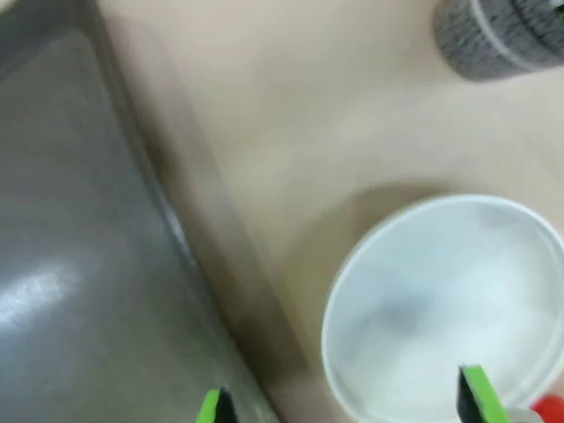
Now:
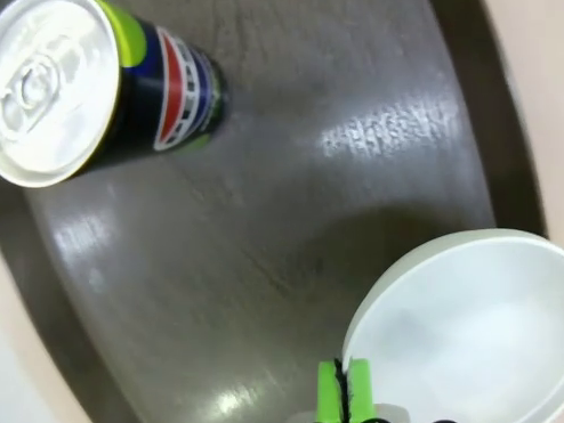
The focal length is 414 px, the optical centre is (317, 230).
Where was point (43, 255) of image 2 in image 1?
out of view
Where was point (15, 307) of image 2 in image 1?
out of view
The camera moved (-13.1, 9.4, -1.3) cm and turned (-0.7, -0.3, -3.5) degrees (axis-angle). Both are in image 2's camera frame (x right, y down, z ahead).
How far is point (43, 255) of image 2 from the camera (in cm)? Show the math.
In image 1: out of view, so can't triangulate
Depth by eye ≈ 20.4 cm
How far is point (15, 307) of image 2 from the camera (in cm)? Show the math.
In image 1: out of view, so can't triangulate
Depth by eye ≈ 21.2 cm
